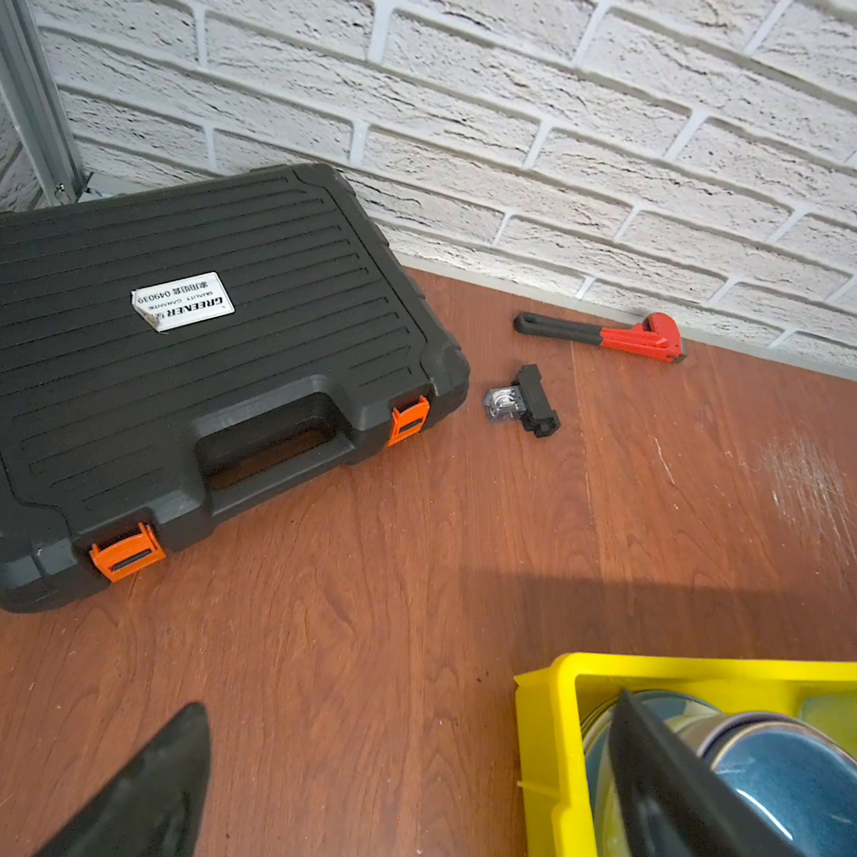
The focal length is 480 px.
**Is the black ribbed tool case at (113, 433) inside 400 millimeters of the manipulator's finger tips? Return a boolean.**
true

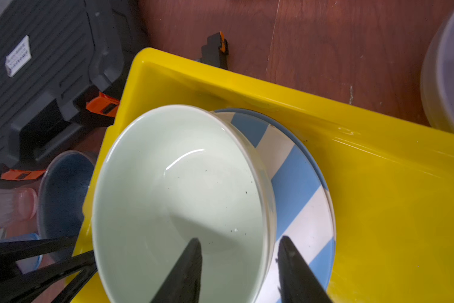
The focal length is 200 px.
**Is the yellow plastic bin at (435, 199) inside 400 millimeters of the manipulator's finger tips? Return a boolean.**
true

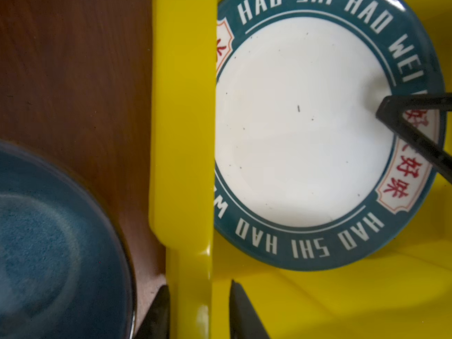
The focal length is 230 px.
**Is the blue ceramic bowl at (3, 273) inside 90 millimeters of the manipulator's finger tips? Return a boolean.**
false

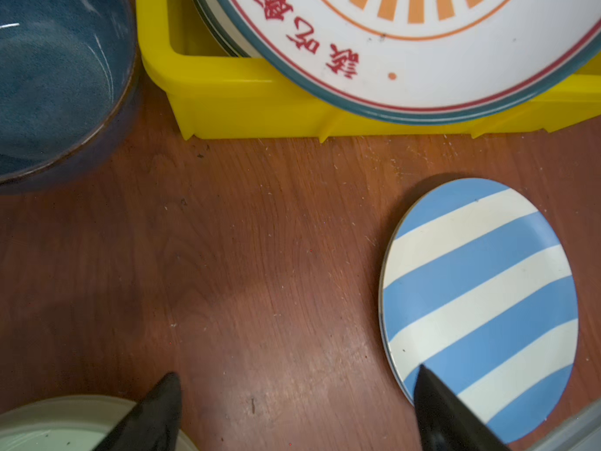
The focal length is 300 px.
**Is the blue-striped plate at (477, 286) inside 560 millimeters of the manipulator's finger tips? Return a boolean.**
true

